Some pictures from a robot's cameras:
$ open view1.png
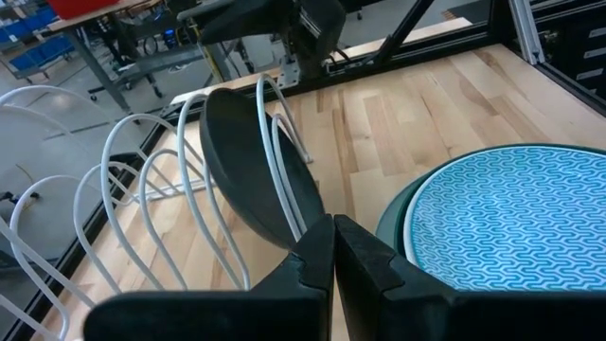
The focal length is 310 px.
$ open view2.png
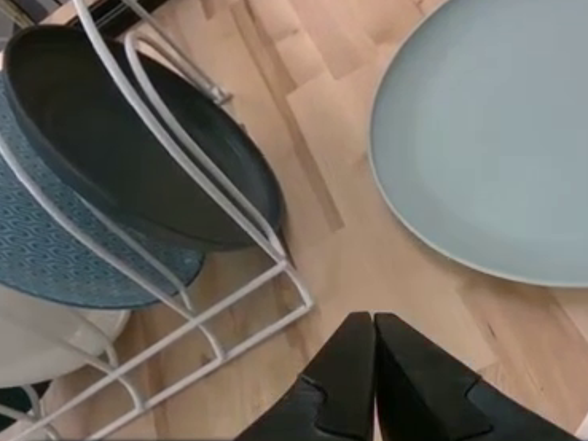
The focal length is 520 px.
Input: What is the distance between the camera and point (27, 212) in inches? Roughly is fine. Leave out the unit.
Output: 12
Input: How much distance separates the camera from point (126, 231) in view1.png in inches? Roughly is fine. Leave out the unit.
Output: 18
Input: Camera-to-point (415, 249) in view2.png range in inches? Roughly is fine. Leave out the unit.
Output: 13
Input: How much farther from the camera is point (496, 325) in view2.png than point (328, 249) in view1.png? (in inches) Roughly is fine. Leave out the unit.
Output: 8
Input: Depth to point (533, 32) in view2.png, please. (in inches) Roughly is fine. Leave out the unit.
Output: 14
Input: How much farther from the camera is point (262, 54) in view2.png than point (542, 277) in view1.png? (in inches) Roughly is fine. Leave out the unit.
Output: 11
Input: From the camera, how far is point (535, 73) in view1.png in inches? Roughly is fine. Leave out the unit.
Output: 19
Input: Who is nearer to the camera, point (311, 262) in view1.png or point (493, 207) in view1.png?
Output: point (311, 262) in view1.png
